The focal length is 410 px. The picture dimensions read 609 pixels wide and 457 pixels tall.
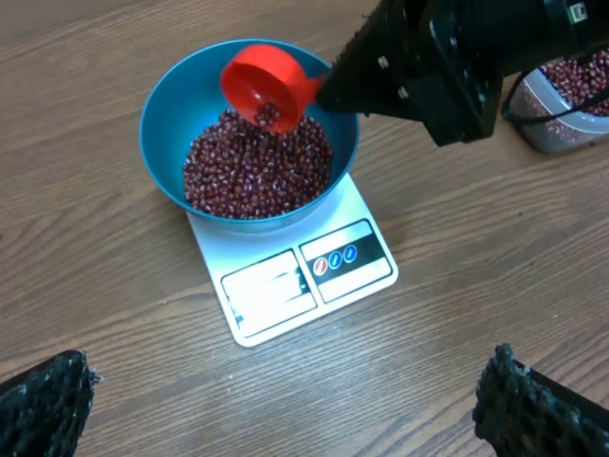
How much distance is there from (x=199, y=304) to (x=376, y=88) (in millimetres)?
233

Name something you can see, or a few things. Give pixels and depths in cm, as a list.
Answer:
- scale [291, 279]: 35.3 cm

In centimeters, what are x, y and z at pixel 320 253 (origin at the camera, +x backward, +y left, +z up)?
(-36.1, -1.4, -2.2)

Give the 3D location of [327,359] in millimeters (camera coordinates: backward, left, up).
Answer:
(-346, -19, -110)

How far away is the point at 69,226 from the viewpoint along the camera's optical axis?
384 mm

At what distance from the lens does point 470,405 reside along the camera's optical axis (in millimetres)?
337

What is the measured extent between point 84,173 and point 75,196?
0.085 ft

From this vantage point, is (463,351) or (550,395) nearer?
(550,395)

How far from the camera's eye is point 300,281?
35.3 centimetres

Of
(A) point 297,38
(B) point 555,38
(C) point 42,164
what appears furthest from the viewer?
(A) point 297,38

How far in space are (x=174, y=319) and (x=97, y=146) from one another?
20.3 cm

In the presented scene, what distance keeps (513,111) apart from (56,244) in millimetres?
474

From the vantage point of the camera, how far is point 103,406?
325 millimetres

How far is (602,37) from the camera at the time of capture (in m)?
0.166

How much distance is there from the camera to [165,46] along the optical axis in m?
0.474

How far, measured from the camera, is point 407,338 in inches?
13.99

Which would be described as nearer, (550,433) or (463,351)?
(550,433)

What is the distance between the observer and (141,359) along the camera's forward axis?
34.0 cm
